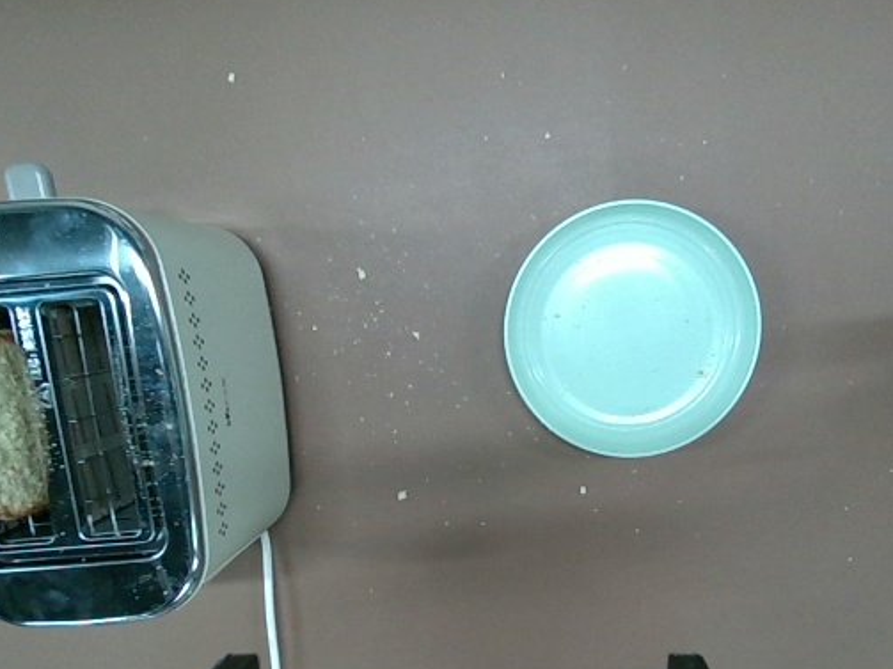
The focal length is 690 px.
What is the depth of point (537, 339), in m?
0.549
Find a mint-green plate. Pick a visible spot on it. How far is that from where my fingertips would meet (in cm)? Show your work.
Where the fingertips would meet: at (466, 668), depth ≈ 16.4 cm
Mint-green plate: at (634, 327), depth ≈ 54.8 cm
Forward = object depth − fingertip depth = 54.8 − 16.4 = 38.4 cm
Right of the fingertips ≈ 11.0 cm
Down from the fingertips ≈ -12.7 cm
Straight-line distance = √(forward² + right² + down²) = √(38.4² + 11.0² + (-12.7)²) = 41.9 cm
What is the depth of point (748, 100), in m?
0.523
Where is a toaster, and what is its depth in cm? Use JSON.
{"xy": [205, 364], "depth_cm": 41.7}
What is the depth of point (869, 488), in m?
0.572
